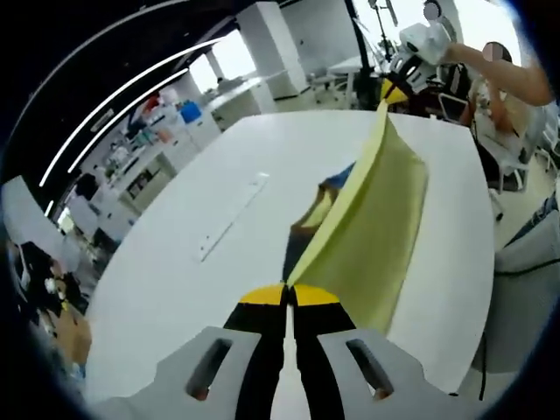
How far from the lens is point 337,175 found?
420 millimetres

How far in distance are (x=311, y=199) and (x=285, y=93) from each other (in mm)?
3788

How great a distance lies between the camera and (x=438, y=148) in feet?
1.200

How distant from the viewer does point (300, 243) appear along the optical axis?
0.339m

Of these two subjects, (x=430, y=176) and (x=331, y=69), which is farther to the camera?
(x=331, y=69)

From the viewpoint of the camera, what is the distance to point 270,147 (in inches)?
25.14

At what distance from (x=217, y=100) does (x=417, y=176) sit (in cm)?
330.2

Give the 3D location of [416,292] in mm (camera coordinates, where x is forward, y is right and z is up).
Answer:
(205, 192, -128)

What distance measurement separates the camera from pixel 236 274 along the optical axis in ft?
1.122

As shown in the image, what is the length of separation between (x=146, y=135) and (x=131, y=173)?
10.476 feet

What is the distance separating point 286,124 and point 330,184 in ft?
1.497

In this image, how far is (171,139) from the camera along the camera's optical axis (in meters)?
1.785

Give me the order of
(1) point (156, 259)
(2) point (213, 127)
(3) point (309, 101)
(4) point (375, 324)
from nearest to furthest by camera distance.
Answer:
(4) point (375, 324), (1) point (156, 259), (2) point (213, 127), (3) point (309, 101)

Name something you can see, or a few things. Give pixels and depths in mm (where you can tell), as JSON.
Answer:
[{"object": "thin white strip", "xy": [232, 217], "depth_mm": 456}, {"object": "yellow fabric panel", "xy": [372, 219]}, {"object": "white table", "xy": [166, 262], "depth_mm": 435}, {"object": "garment", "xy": [308, 234]}]

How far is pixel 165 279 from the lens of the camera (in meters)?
0.394

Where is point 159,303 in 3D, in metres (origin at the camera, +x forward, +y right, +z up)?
(0.352, -0.337, -0.254)

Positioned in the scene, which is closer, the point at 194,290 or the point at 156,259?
the point at 194,290

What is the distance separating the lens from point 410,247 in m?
0.248
